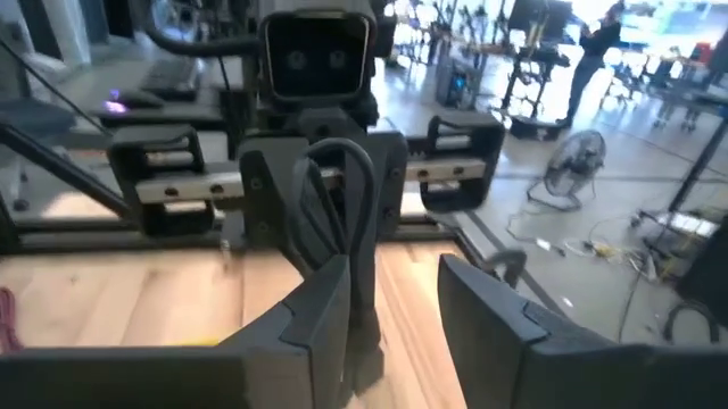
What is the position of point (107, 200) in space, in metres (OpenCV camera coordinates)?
(-0.362, -0.008, 0.521)

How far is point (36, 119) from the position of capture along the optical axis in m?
1.963

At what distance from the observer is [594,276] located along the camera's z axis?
86.58 inches

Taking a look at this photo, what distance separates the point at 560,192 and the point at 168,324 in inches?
126.87

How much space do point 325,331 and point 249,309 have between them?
47.8 centimetres

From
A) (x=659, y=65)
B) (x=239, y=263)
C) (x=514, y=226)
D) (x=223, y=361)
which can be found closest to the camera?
(x=223, y=361)

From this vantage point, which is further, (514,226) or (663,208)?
(663,208)

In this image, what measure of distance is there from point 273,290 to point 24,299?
1.021 feet

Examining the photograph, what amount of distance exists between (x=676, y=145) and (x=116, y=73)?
6618mm

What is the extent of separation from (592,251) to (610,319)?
0.684m

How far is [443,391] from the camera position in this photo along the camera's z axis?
437 mm

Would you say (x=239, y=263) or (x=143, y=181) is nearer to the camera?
(x=143, y=181)

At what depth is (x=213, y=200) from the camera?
0.608ft

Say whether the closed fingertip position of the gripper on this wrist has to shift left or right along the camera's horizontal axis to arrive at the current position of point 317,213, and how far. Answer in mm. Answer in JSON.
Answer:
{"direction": "left", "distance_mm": 28}

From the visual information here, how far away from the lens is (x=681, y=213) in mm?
2665

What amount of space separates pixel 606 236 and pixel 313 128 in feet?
10.022

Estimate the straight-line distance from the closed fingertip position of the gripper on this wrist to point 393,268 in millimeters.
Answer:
524

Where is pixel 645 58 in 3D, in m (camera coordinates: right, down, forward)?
(3.421, -1.785, 4.415)

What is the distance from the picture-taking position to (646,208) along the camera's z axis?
10.268 ft

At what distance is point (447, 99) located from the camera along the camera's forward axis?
519.3cm

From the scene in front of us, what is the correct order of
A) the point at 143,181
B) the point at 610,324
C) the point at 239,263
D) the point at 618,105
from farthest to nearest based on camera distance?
the point at 618,105
the point at 610,324
the point at 239,263
the point at 143,181

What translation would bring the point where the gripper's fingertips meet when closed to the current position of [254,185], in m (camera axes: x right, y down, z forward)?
(-0.058, -0.027, 0.052)

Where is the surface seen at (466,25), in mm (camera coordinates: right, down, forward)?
(1360, -2347, 4769)

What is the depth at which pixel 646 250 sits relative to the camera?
2.493 m

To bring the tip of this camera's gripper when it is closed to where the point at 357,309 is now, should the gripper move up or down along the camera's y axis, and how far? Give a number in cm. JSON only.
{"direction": "down", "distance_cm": 1.9}

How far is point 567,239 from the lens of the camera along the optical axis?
2.546 m

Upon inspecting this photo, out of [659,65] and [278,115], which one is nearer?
[278,115]
